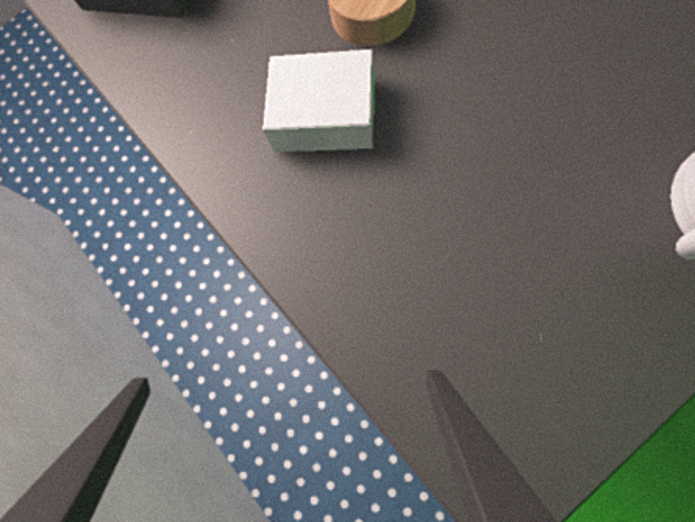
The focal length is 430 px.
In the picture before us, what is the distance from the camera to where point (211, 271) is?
1.03 m

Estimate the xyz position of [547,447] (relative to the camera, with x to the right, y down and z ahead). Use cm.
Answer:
(8.8, 8.3, 19.1)

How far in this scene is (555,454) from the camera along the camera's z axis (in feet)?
0.62

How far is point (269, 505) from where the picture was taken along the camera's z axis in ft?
2.83

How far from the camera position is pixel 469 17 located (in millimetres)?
264

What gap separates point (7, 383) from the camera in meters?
0.53

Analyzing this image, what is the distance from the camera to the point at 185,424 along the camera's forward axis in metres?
0.85

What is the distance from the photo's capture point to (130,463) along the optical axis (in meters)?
0.62

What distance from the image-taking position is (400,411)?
7.96 inches

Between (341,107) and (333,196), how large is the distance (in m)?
0.05

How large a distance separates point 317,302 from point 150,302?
0.93 metres

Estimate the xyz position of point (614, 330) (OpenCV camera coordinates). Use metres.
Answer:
(0.123, 0.033, 0.203)

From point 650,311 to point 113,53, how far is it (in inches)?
13.74
